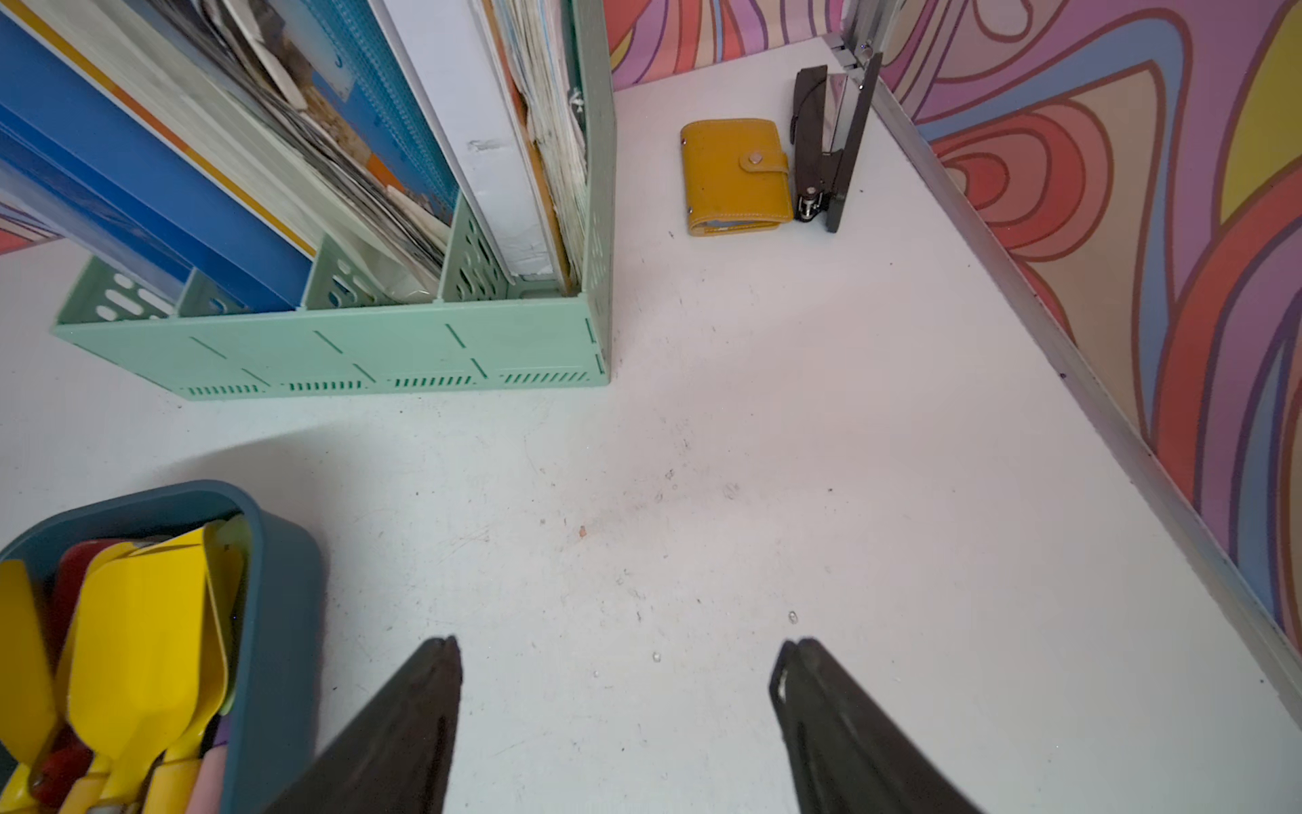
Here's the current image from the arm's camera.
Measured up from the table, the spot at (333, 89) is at 6 inches.
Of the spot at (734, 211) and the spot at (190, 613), the spot at (190, 613) is higher.
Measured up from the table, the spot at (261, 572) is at 2 inches.
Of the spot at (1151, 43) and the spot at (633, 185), the spot at (633, 185) is lower.
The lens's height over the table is 11 inches.
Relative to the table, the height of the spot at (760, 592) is 0 inches.
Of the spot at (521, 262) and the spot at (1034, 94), the spot at (521, 262) is lower.
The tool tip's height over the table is 7 inches.
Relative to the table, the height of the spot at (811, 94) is 1 inch.
